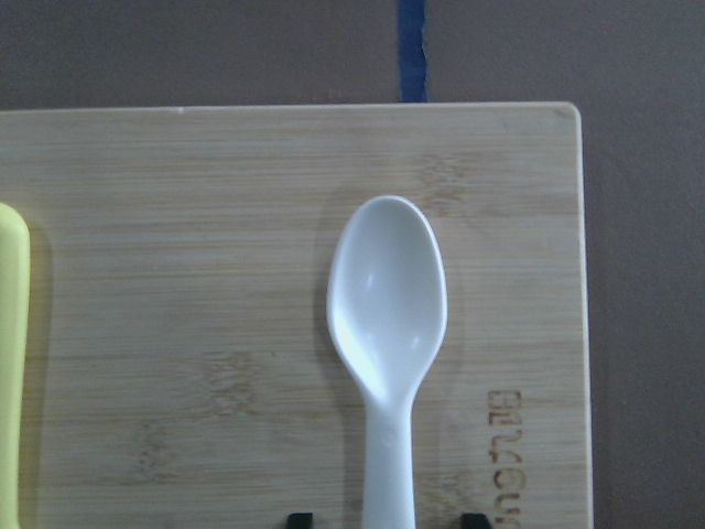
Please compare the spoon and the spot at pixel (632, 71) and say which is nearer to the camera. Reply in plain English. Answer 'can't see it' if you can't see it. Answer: Between the spot at pixel (632, 71) and the spoon, the nearer to the camera turns out to be the spoon.
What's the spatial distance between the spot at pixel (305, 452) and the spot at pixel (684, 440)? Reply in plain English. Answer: As the crow flies, the spot at pixel (305, 452) to the spot at pixel (684, 440) is 12.2 cm.
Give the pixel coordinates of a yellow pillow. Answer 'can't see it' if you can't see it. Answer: can't see it
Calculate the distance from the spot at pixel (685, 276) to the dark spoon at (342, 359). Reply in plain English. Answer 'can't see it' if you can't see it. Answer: can't see it
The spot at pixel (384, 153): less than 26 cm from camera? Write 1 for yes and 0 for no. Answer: 1
